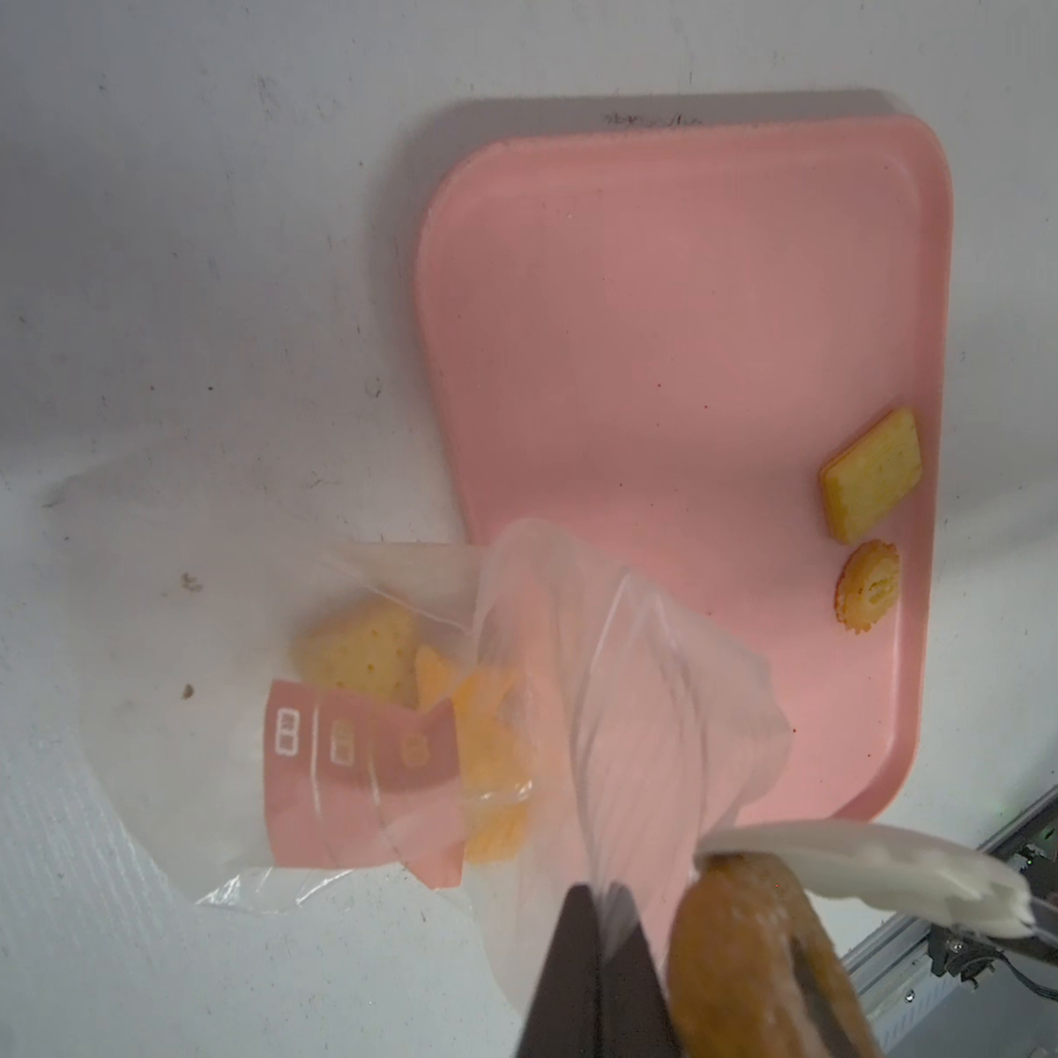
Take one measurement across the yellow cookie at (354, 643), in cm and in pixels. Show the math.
Real span ≈ 3.2 cm
Edges: (302, 633), (416, 655)
Apparent span = sqrt((416 - 302)^2 + (655 - 633)^2) = 116 px
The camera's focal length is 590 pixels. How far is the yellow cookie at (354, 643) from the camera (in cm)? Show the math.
Depth = focal length * real span / apparent span = 590 * 3.2 / 116 = 16.3 cm
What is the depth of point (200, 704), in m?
0.159
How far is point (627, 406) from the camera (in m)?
0.200
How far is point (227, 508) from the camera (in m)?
0.151
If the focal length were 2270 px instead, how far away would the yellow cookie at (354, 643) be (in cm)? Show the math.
Depth = focal length * real span / apparent span = 2270 * 3.2 / 116 = 62.6 cm
